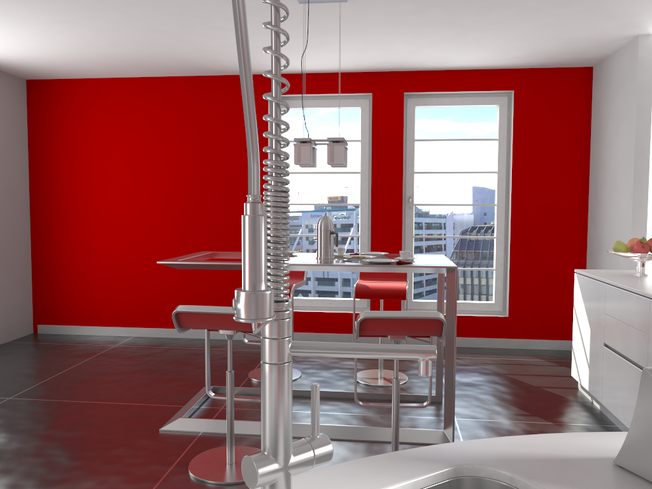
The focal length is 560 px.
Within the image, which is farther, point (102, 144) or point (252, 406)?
point (102, 144)

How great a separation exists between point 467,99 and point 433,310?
2044 mm

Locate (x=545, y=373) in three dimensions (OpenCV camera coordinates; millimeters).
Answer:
(1762, 1032, 4521)

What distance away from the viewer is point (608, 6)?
358 centimetres

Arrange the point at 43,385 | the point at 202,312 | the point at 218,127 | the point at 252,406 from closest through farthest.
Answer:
the point at 202,312 < the point at 252,406 < the point at 43,385 < the point at 218,127

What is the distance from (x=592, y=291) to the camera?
3.73 meters

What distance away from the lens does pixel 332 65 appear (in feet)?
16.7

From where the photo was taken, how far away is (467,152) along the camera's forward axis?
5.39 meters

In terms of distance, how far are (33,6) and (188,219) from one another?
2428 mm

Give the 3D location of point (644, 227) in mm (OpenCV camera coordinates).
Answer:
(2388, -127, 4239)

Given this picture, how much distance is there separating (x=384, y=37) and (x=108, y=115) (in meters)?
2.98

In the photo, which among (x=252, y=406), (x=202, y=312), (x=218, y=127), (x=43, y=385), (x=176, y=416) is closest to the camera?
(x=202, y=312)

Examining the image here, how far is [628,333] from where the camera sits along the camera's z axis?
3154mm

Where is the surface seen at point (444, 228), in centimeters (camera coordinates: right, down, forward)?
(114, -15, 546)

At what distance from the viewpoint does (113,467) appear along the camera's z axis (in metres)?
2.86

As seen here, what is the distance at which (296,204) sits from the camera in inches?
221

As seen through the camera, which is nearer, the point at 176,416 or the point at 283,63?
the point at 176,416

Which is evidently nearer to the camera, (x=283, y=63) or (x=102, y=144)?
(x=283, y=63)

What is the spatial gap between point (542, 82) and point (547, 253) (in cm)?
156

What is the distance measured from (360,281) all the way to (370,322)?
1.88m

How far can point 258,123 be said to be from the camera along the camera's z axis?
548cm

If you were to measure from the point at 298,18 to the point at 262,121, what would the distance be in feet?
5.63

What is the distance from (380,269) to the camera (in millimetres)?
3156
